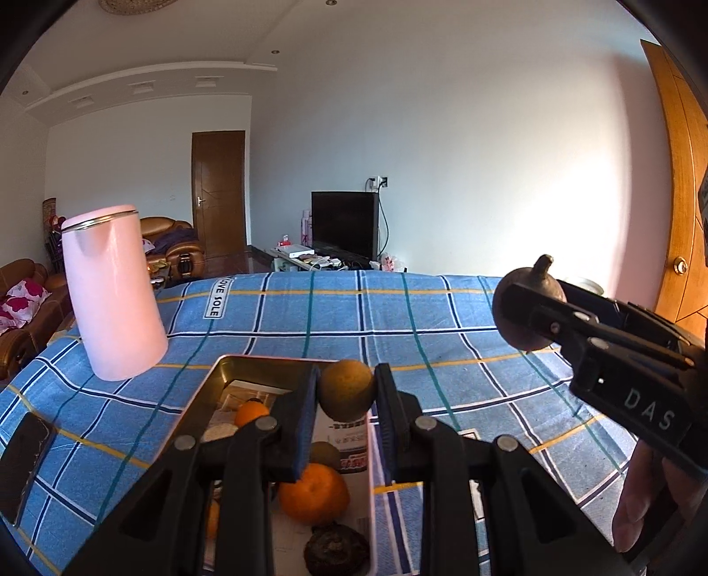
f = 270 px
Seen from the camera, of the blue checked cloth located at 398,319 and the small brown-green round fruit located at 346,389 the further one is the blue checked cloth.
Seen from the camera, of pixel 280,79 and pixel 258,103 the further one is pixel 258,103.
Seen from the camera, of the rectangular metal tin located at 230,367 and the kiwi located at 324,453 the further one is the rectangular metal tin.
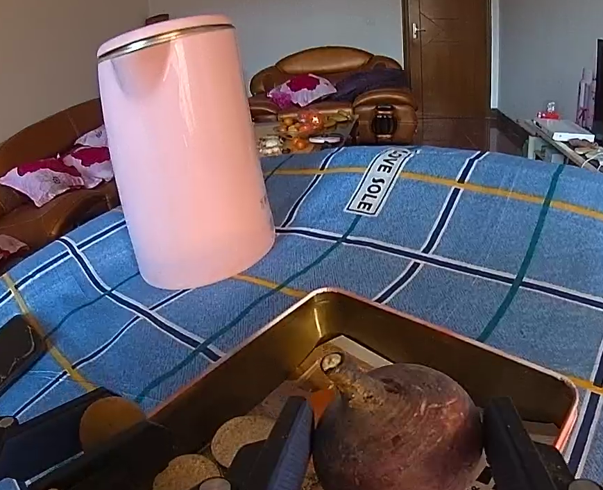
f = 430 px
Seen from the camera, of the stubby stem located at 359,383 and pixel 490,318 the further one is pixel 490,318.
Seen from the camera, of pixel 556,465 and pixel 363,105 the further one is pixel 363,105.
Seen from the camera, of pixel 204,391 and pixel 314,286 the further one is pixel 314,286.
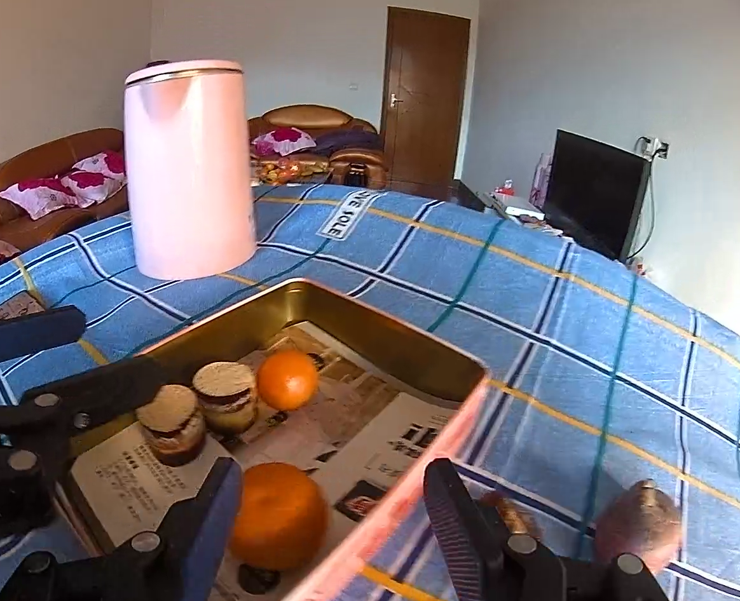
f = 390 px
Seen from the camera, of the metal tin tray located at 377,324 and the tall pink kettle located at 190,172 the further one is the tall pink kettle.
Seen from the camera, of pixel 386,234 and pixel 353,384 the further one is pixel 386,234.
Seen from the camera, of pixel 605,462 and pixel 332,114 the further one is pixel 332,114.
